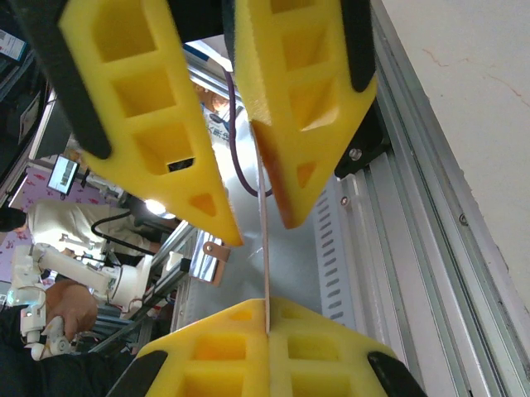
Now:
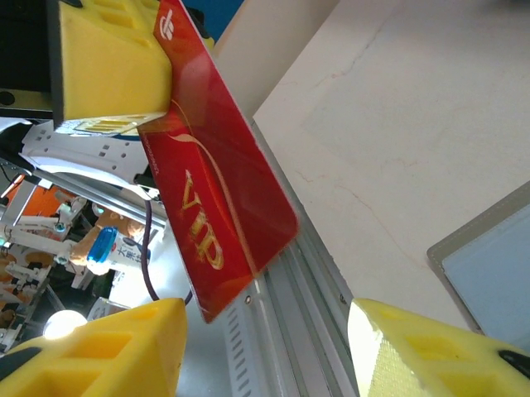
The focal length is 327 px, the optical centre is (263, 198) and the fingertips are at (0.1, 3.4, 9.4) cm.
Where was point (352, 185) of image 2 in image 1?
[513, 77]
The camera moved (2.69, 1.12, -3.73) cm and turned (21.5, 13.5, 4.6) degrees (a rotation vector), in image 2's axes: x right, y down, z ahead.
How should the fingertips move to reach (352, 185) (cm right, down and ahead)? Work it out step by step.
Same point in image 1: (513, 77)
Lens distortion: small
With the camera's turn undone = (513, 77) rotated by (-21.5, -13.5, -4.6) degrees = (393, 199)
Parallax in x = 393 - 352 = 41 px
Pixels from centre = 393 - 263 = 130 px
Depth = (focal length * move right - pixels from centre * move ahead) / parallax = (327 * 2.69 - 130 * (-3.73)) / 41 = (879.63 - (-484.9)) / 41 = 1364.53 / 41 = 33.3 cm
Right of the camera = (x - centre x) * depth / focal length = (352 - 263) * 33.3 / 327 = 9.1 cm
Down from the camera = (y - centre y) * depth / focal length = (185 - 198) * 33.3 / 327 = -1.3 cm
Offset = (right, down, depth) - fingertips = (9.1, -1.3, 33.3) - (0.1, 3.4, 9.4) = (9.0, -4.7, 23.9) cm
Between the fingers? no
